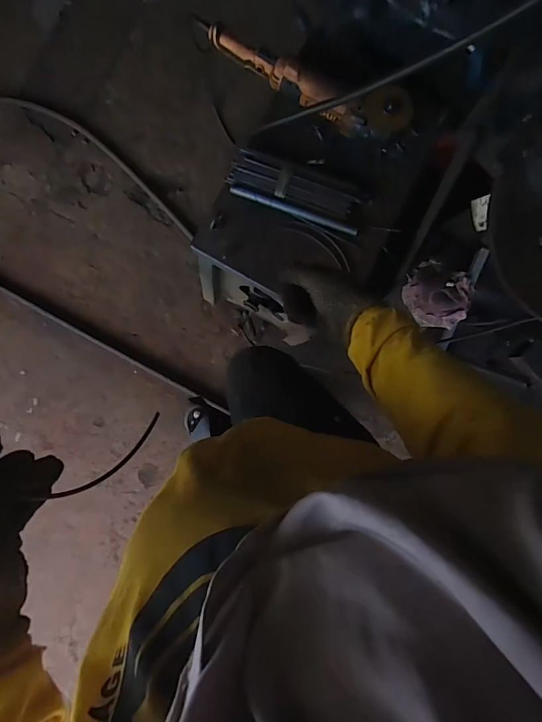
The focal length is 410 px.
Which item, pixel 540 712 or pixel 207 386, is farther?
pixel 207 386

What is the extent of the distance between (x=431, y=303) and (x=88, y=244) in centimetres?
100.4

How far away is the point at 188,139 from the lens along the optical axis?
1277mm

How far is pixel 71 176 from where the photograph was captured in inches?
48.29

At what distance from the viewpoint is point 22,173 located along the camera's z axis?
3.950ft

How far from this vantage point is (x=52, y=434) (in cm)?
126.8

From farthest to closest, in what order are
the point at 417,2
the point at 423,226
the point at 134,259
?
the point at 134,259
the point at 423,226
the point at 417,2

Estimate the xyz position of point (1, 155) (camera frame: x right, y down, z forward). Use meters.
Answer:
(-0.780, -0.594, 1.191)

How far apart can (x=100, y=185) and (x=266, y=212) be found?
732 mm

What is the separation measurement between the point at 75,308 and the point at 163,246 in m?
0.32

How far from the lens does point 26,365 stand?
1.24m

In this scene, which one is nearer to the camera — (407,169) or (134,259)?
(407,169)

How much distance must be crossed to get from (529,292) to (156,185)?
3.528 feet

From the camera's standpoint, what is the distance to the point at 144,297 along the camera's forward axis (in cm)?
124.0

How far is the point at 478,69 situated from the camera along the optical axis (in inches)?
32.29

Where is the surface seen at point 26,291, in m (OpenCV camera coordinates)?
(-0.715, -0.203, 1.204)

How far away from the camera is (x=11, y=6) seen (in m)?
1.23

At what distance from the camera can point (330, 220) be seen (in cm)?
76.9

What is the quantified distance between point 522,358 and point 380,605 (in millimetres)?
1095

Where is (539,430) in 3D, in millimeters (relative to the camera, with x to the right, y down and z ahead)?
(778, 200, 1191)

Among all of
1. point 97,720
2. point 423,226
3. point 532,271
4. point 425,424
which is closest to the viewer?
point 97,720

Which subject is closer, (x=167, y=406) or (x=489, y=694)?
(x=489, y=694)

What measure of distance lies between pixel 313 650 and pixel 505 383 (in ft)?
3.92
